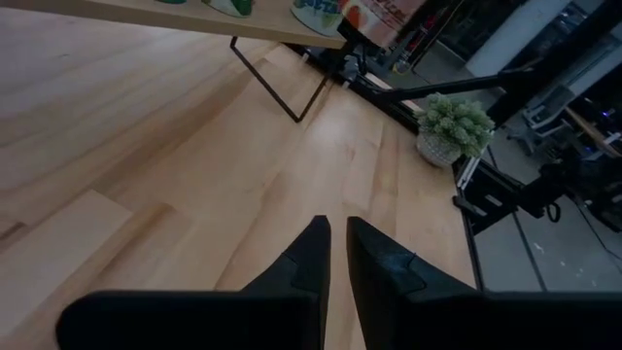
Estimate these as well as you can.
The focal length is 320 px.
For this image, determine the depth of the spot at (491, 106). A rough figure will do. ~26in
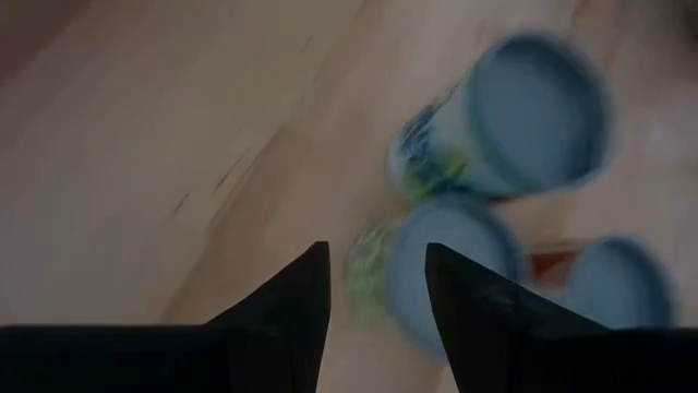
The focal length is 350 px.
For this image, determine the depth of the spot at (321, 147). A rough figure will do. ~8in
